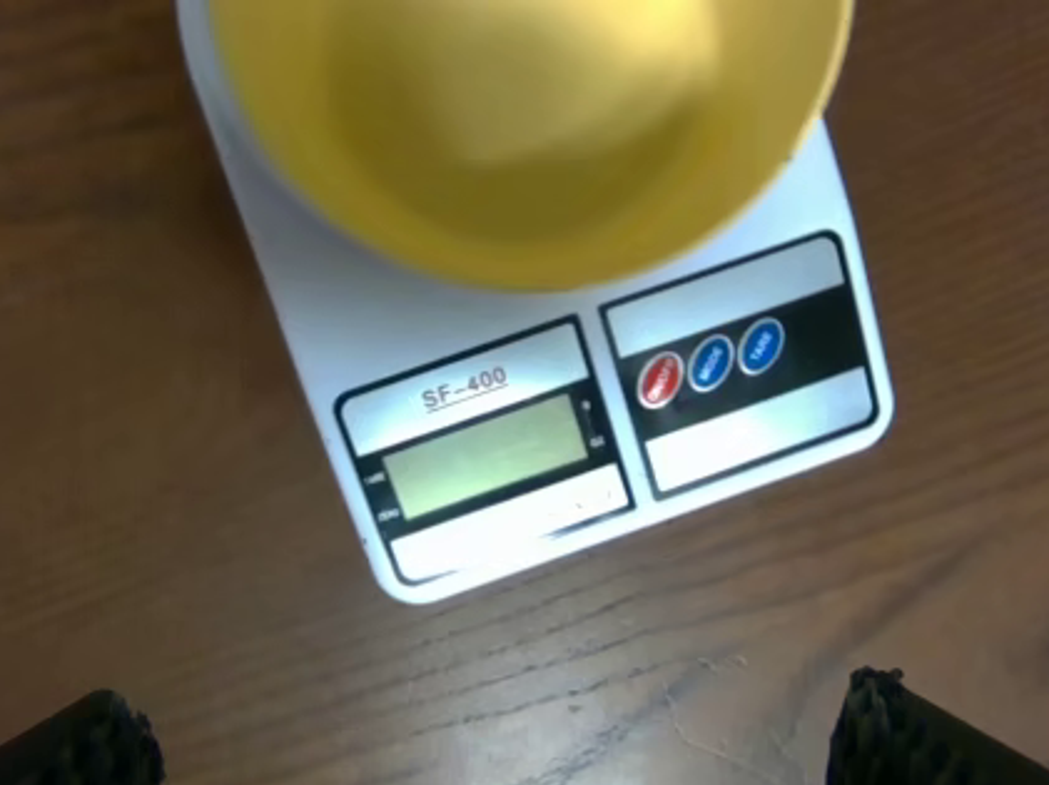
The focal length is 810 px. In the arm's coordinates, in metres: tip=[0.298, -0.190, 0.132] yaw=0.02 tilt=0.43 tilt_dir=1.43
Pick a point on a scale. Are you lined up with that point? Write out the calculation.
Scale: at (541, 422)
Going straight down, the gripper lands at: (456, 560)
Gap right in the image: about 0.023 m
Gap up in the image: about 0.038 m
Image right, in the arm's axes = (cos(yaw), sin(yaw)) = (cos(0.02), sin(0.02)) = (1.000, 0.020)
Image up, in the arm's axes = (-sin(yaw), cos(yaw)) = (-0.020, 1.000)
Move = gap right * image right + gap up * image up = 0.023 * (1.000, 0.020) + 0.038 * (-0.020, 1.000) = (0.022, 0.038) m
Target = tip + move = (0.298, -0.190) + (0.022, 0.038) = (0.320, -0.152) m
Length of the move = sqrt(0.022^2 + 0.038^2) = 0.044 m
Lined up (within 0.02 m)? 0.044 >= 0.02, so no
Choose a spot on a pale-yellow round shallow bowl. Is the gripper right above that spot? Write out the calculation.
Pale-yellow round shallow bowl: at (529, 140)
Going straight down, the gripper lands at: (456, 560)
Gap right in the image: about 0.016 m
Gap up in the image: about 0.104 m
Image right, in the arm's axes = (cos(yaw), sin(yaw)) = (cos(0.02), sin(0.02)) = (1.000, 0.020)
Image up, in the arm's axes = (-sin(yaw), cos(yaw)) = (-0.020, 1.000)
Move = gap right * image right + gap up * image up = 0.016 * (1.000, 0.020) + 0.104 * (-0.020, 1.000) = (0.014, 0.104) m
Target = tip + move = (0.298, -0.190) + (0.014, 0.104) = (0.312, -0.086) m
Length of the move = sqrt(0.014^2 + 0.104^2) = 0.105 m
Lined up (within 0.02 m)? 0.105 >= 0.02, so no
